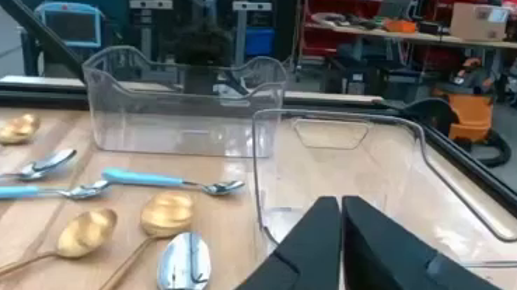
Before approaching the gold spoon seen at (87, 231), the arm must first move 0.185 metres to the left and 0.154 metres down.
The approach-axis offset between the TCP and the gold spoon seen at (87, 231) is 0.226 metres.
